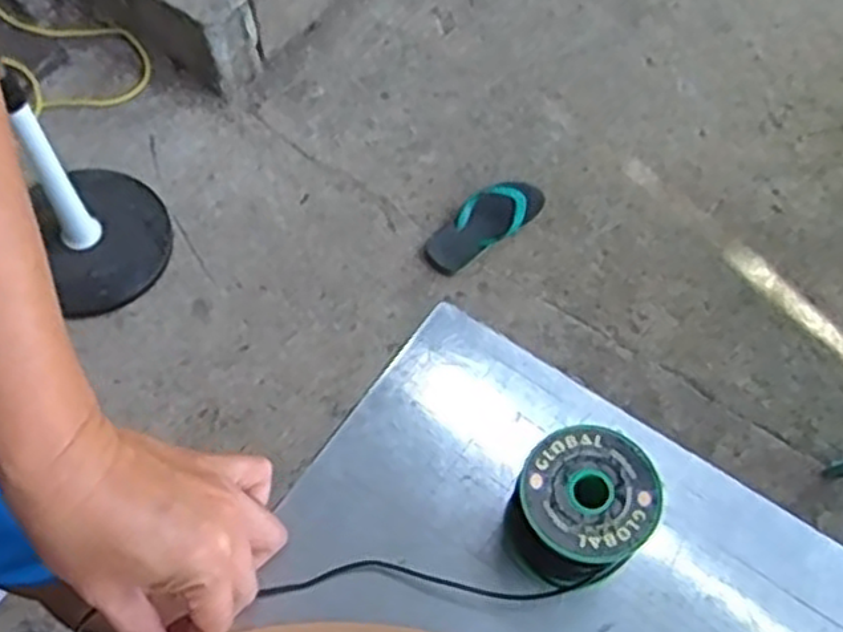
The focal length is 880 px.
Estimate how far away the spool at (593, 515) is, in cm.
46.7
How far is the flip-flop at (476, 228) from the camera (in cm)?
148.3
